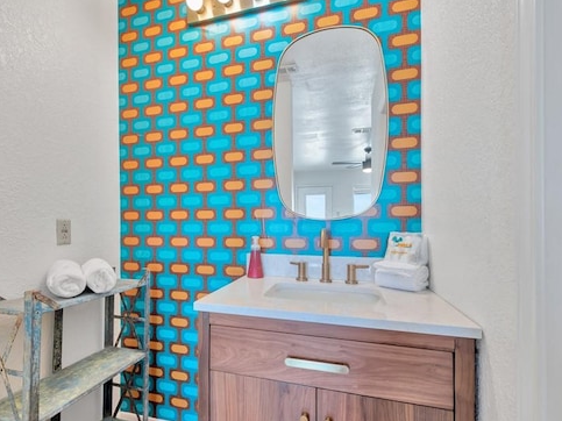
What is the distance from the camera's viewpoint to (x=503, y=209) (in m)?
0.63

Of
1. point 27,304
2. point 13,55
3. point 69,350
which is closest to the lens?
point 27,304

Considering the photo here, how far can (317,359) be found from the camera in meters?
0.82

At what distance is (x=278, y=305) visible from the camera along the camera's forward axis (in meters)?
0.90

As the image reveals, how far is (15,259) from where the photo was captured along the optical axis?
97 centimetres

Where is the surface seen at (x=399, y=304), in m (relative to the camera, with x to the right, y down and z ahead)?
(0.36, 0.30, 0.94)

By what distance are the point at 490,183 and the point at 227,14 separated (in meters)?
1.36

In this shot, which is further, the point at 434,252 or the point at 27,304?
the point at 434,252

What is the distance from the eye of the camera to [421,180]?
49.5 inches

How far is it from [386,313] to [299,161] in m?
0.77

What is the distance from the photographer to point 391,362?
2.57 ft

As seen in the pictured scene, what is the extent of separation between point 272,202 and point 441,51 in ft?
2.64

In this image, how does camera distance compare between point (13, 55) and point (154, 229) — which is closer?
point (13, 55)

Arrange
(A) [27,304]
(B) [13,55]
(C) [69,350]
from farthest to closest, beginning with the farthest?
(C) [69,350]
(B) [13,55]
(A) [27,304]

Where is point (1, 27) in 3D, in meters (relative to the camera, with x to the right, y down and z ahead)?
(-1.02, -0.67, 0.97)

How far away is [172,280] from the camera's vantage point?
1.45 m

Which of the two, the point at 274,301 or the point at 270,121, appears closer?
the point at 274,301

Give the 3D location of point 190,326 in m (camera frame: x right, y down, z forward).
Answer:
(-0.48, 0.60, 1.42)

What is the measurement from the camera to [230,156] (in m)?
1.40

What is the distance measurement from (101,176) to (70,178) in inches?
7.4

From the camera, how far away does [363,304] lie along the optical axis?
1.10 meters

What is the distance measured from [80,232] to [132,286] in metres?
0.39

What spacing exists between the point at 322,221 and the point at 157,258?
887 millimetres
